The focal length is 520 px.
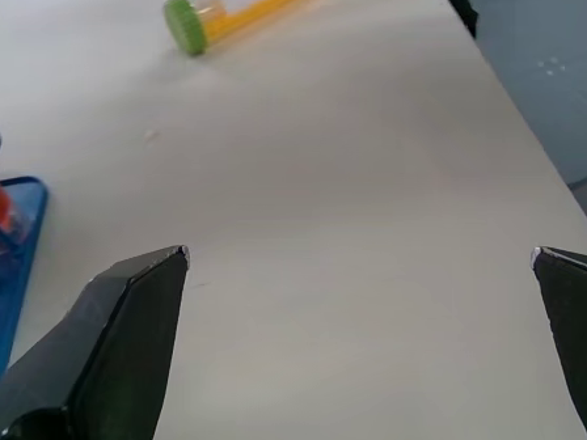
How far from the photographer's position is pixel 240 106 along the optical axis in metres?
0.30

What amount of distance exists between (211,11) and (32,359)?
11.81 inches

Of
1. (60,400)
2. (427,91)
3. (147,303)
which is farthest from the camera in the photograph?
(427,91)

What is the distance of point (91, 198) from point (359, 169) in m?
0.14

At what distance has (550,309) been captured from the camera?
94 millimetres

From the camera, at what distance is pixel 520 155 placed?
24.0cm

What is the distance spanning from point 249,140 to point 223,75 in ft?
0.21

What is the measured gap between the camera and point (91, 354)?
0.06 m

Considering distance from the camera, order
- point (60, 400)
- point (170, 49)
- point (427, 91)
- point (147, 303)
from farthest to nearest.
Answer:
point (170, 49)
point (427, 91)
point (147, 303)
point (60, 400)

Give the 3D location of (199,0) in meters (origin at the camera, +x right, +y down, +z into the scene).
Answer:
(-0.057, -0.135, 0.325)

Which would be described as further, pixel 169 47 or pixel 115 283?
pixel 169 47

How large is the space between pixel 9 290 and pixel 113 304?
197mm

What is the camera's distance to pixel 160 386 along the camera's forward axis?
0.09 m

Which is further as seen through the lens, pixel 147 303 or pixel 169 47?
pixel 169 47

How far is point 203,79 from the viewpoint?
321 millimetres

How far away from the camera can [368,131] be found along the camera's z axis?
0.27 metres

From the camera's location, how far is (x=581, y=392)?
83mm

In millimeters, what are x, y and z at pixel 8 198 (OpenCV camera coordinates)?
(-137, -10, 256)

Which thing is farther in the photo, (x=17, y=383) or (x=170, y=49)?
(x=170, y=49)

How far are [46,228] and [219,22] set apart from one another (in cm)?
16.3

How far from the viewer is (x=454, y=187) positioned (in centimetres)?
23.5

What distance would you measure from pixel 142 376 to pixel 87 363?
0.050 ft

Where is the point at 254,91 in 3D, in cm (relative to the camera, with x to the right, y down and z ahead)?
(-2.2, -7.5, 30.5)
